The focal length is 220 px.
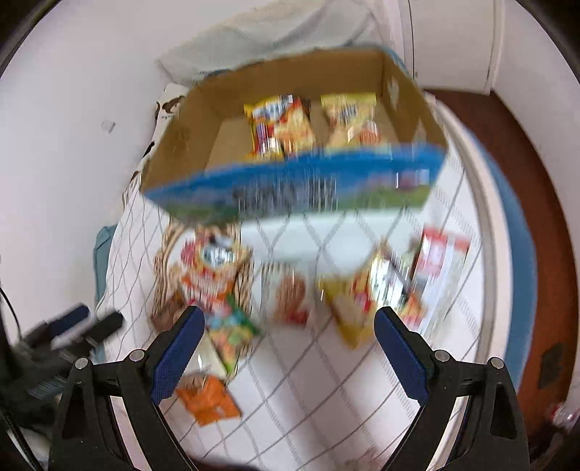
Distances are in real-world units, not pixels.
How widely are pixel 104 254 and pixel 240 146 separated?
91.3cm

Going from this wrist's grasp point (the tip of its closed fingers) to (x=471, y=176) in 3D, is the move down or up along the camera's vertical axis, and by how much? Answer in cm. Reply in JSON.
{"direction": "up", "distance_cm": 12.6}

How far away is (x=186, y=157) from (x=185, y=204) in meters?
0.11

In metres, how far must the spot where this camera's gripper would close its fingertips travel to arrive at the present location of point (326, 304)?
0.11

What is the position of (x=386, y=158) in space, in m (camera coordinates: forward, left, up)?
(0.159, -0.078, 0.067)

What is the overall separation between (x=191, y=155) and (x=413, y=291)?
0.35 metres

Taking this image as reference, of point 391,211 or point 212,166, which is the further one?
point 212,166

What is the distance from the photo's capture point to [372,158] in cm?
16.1

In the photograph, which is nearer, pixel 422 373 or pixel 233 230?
pixel 422 373

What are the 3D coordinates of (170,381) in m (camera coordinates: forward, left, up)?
(0.061, 0.046, -0.053)

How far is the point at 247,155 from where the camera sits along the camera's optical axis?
0.32 meters

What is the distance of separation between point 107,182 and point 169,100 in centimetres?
60.8

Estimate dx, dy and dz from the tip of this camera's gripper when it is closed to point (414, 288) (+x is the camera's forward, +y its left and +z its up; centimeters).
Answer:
(5.8, -11.9, -1.0)

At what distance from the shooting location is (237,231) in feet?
0.96

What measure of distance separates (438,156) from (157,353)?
222 mm

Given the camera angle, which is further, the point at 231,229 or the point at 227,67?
the point at 227,67

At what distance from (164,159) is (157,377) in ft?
0.95

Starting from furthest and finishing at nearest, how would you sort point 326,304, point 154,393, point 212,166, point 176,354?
point 212,166 > point 326,304 > point 176,354 > point 154,393

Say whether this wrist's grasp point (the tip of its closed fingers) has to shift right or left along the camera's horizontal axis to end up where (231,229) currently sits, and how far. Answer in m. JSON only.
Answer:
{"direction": "left", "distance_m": 0.083}

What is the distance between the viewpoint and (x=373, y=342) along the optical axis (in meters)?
0.20

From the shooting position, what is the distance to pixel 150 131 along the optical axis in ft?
3.37

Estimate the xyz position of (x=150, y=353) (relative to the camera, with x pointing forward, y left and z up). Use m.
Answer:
(0.062, 0.053, -0.042)

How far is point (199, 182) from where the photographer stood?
7.79 inches

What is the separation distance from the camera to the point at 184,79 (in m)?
1.10

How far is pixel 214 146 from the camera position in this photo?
1.145ft

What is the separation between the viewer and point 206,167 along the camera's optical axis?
13.28 inches

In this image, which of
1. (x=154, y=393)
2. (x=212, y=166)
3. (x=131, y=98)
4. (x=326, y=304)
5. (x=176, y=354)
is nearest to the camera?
(x=154, y=393)
